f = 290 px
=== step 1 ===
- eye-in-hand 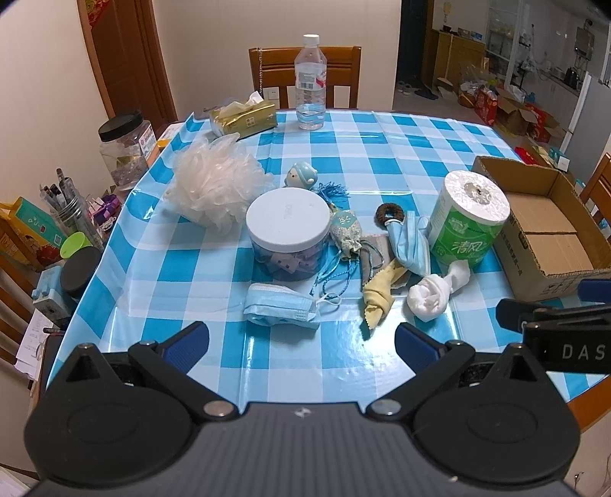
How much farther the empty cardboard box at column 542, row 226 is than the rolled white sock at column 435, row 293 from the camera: 90 mm.
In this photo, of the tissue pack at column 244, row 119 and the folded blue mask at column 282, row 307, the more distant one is the tissue pack.
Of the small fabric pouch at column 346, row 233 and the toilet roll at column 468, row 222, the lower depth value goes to the toilet roll.
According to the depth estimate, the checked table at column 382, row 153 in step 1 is 539 mm from the camera.
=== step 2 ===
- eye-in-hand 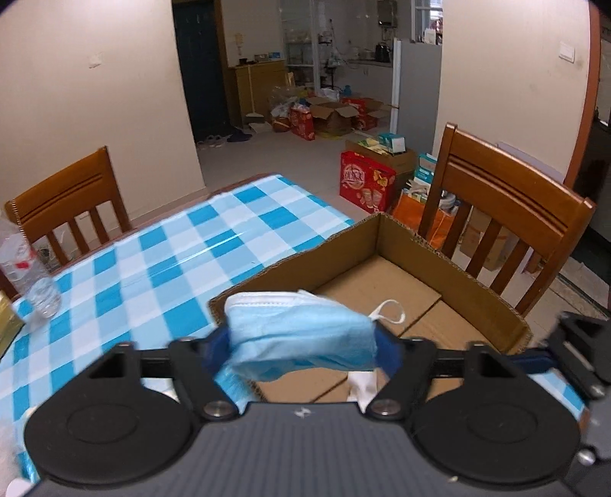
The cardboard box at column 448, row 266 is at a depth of 307 mm.
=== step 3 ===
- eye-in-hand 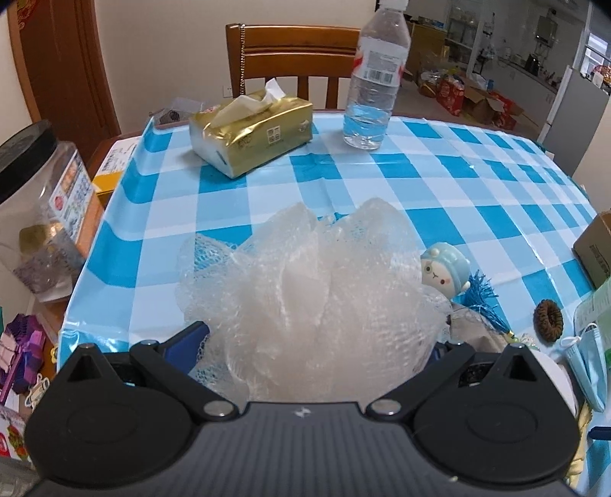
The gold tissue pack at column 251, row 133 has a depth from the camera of 289 mm.
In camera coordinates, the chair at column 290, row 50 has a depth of 594 mm.
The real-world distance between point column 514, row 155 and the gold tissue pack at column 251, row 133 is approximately 529 mm.
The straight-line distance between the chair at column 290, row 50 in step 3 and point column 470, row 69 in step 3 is 3633 mm.
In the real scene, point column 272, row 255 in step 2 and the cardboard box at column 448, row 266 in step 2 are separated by 257 mm, point to point.
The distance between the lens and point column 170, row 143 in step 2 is 1738 mm.
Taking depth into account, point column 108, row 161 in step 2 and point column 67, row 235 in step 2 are 1389 mm apart.
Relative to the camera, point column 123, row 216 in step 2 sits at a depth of 734 mm.
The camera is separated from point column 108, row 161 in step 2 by 644 mm.
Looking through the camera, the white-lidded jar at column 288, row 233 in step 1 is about 310 mm away.
